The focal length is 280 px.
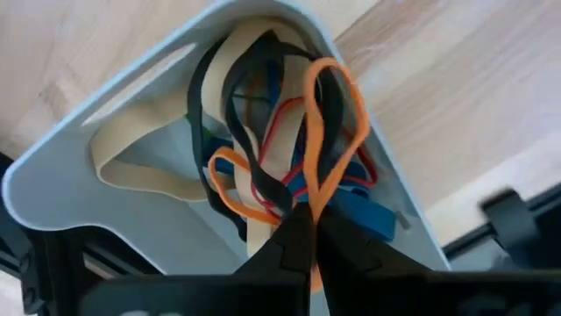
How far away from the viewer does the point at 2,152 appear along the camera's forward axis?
0.606ft

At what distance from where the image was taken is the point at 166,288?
0.035m

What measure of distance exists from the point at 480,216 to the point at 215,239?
200 mm

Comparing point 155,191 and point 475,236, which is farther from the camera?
point 475,236

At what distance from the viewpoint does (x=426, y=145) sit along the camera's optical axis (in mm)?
186

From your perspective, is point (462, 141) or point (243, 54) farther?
point (462, 141)

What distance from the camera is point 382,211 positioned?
166 mm

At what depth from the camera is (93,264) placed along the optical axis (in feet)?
0.655

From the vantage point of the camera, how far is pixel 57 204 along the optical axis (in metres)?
0.122

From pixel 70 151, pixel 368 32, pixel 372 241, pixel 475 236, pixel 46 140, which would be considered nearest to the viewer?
pixel 372 241

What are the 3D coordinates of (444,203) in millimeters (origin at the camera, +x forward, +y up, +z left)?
(208, -31, -119)

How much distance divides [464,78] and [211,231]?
0.632 ft

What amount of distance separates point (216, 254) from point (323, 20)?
164mm

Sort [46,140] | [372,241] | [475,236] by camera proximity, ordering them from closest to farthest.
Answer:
[372,241], [46,140], [475,236]

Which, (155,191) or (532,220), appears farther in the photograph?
(532,220)

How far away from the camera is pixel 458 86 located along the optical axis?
16.8cm

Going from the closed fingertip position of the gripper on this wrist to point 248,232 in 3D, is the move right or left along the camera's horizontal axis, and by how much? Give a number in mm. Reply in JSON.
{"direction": "left", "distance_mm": 30}

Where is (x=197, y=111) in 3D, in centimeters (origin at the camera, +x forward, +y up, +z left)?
(12.8, 2.2, 3.9)

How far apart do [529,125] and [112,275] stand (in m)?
0.303

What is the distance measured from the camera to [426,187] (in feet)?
0.659

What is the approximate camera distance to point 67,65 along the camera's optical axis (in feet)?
0.525

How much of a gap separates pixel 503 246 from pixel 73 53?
0.321 meters

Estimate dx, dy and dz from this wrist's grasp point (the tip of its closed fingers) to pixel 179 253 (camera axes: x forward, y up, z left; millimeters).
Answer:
(54, -34, 70)

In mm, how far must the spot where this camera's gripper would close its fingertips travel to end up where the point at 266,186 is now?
25

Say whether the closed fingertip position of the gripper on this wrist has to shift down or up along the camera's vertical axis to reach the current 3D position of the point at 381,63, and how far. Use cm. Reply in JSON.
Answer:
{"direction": "up", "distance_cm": 7.5}

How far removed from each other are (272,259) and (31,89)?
19.0cm

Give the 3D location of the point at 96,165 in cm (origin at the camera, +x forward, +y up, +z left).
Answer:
(13.8, -0.2, 9.1)
